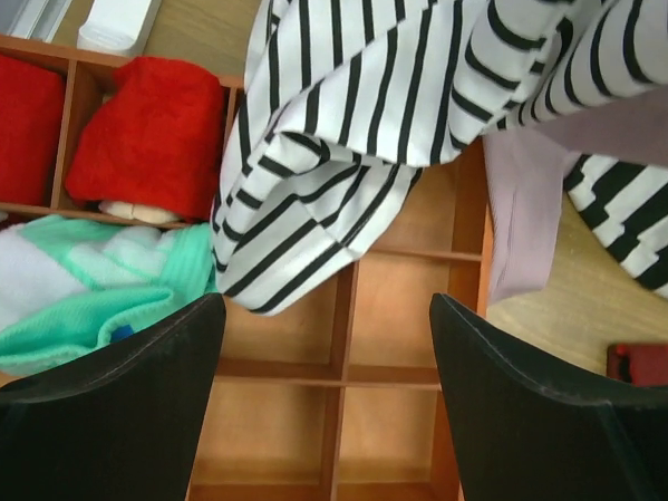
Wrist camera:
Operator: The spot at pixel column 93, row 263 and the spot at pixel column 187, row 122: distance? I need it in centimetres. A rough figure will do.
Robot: 9 cm
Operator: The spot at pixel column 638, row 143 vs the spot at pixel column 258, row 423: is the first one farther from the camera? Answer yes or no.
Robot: no
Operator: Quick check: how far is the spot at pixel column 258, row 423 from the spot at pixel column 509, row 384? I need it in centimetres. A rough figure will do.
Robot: 25 cm
